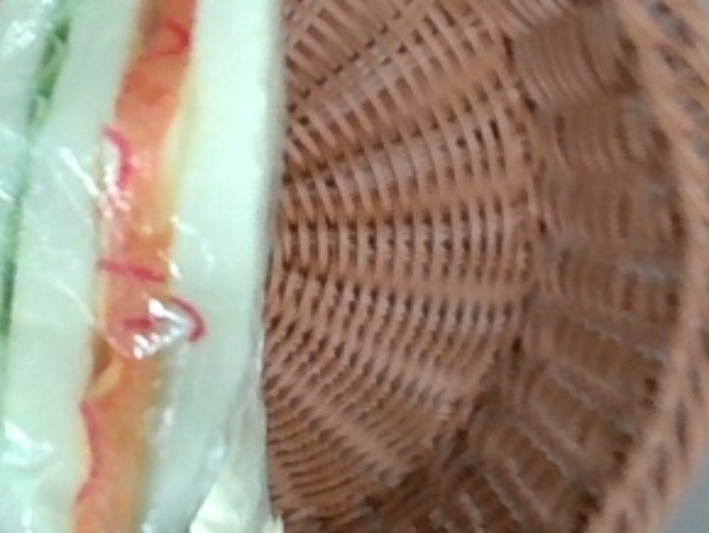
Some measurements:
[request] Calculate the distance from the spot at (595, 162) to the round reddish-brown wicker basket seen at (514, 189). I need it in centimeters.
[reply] 2.9 cm
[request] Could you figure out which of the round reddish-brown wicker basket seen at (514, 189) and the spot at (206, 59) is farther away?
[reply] the round reddish-brown wicker basket seen at (514, 189)
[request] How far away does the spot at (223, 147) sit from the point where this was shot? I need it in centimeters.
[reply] 13.1 cm
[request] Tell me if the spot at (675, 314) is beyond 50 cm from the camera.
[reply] no
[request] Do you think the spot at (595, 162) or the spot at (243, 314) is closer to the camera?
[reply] the spot at (243, 314)
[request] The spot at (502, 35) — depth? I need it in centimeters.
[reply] 24.5 cm
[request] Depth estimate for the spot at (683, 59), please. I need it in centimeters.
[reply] 20.5 cm
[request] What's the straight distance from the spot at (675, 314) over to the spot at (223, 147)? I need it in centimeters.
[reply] 13.3 cm
